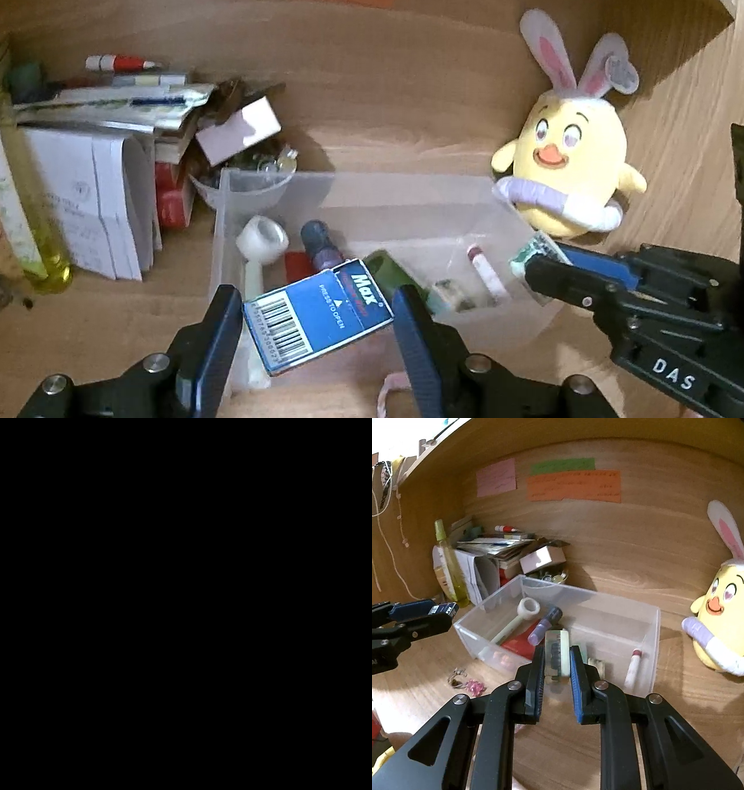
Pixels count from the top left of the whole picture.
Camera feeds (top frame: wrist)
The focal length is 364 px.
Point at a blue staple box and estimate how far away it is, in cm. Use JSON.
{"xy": [330, 317], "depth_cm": 11.7}
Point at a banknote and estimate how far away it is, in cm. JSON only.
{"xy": [531, 250], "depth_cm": 16.7}
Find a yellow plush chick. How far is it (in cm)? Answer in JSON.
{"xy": [563, 169], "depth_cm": 33.2}
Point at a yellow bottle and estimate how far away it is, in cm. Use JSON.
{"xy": [18, 198], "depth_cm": 19.7}
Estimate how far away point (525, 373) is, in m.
0.24
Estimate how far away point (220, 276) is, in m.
0.20
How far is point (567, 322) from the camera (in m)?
0.28
